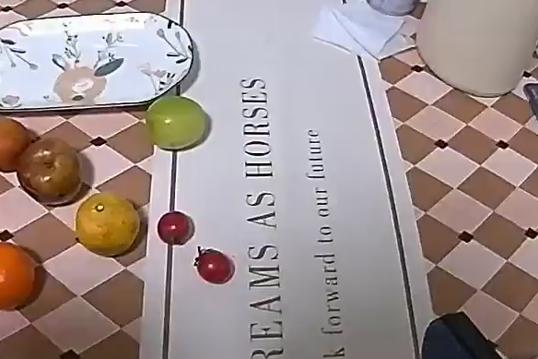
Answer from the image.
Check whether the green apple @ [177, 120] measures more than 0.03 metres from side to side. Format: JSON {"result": true}
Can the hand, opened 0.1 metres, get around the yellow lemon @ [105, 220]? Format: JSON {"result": true}
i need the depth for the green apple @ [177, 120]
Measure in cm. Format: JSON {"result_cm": 58.3}
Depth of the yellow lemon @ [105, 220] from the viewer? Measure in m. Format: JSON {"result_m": 0.503}
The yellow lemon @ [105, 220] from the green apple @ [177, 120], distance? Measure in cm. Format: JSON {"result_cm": 13.8}
